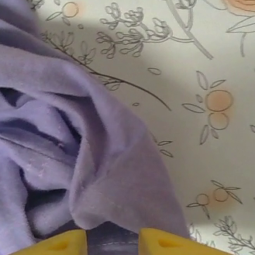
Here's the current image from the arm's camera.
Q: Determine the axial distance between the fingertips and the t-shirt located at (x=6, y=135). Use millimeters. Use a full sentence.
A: In the pointing direction, the distance still to close between the jaws and the t-shirt located at (x=6, y=135) is 64 mm.
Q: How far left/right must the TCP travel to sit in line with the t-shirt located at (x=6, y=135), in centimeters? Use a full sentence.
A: The left/right displacement of the t-shirt located at (x=6, y=135) relative to the tool tip is 5.1 cm left.
